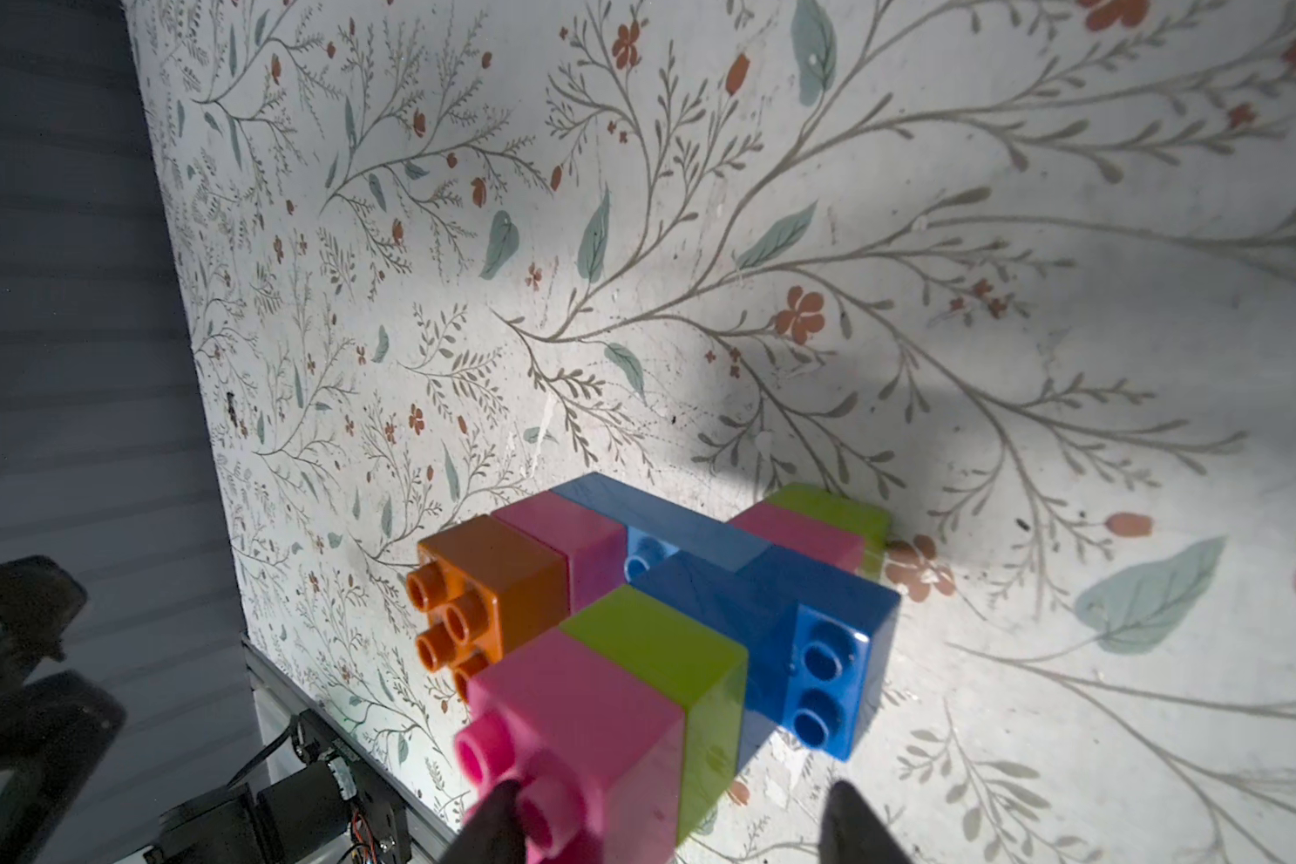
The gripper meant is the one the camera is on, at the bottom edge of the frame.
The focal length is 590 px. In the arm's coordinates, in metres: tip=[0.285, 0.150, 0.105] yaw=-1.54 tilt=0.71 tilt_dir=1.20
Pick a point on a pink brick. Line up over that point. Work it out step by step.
Pink brick: pixel (593, 746)
Where the gripper would land: (685, 812)
Gap right in the picture ≈ -0.009 m
Gap up in the picture ≈ 0.014 m
Picture right, in the arm's axes = (cos(yaw), sin(yaw)) = (cos(-1.54), sin(-1.54)) = (0.031, -1.000)
Picture up, in the arm's axes = (-sin(yaw), cos(yaw)) = (1.000, 0.031)
Move = gap right * picture right + gap up * picture up = -0.009 * (0.031, -1.000) + 0.014 * (1.000, 0.031) = (0.014, 0.009) m
New position = tip + move = (0.285, 0.150) + (0.014, 0.009) = (0.299, 0.159) m
Distance to move = sqrt(0.014^2 + 0.009^2) = 0.017 m
Lined up before the move (within 0.02 m)? 0.017 < 0.02, so yes
